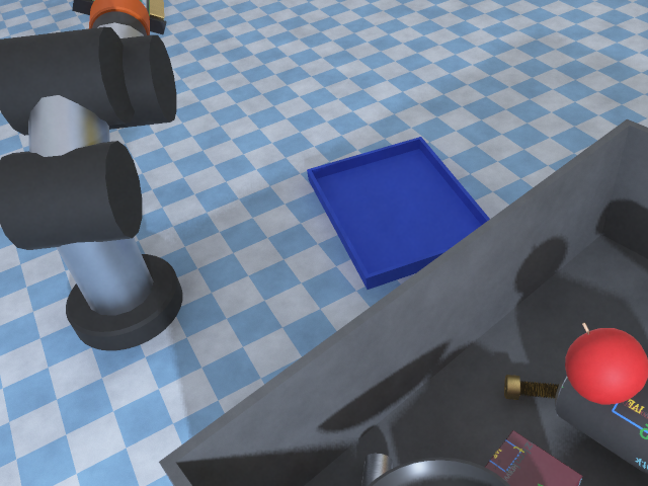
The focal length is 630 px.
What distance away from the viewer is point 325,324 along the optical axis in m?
0.75

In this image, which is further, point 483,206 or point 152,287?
point 483,206

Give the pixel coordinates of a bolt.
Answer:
(528, 388)

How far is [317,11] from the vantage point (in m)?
1.40

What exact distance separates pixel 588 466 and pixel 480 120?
1.978 feet

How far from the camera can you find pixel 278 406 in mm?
510

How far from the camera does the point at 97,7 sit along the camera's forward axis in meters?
0.82

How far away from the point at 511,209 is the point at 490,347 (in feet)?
0.57

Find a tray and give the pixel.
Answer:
[395, 209]

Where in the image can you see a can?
[641,427]

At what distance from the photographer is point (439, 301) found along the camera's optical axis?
0.60 m

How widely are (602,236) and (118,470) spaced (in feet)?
2.09

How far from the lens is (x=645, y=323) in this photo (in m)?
0.69

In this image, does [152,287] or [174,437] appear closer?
[174,437]

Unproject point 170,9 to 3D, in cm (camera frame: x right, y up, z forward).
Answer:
(-36.1, 55.1, 149.8)

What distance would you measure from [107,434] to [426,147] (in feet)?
1.93

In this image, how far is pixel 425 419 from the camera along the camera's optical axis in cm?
64.2

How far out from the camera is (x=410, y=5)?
4.513 feet

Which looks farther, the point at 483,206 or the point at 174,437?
the point at 483,206

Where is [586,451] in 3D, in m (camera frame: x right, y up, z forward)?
(0.254, -0.201, 0.597)
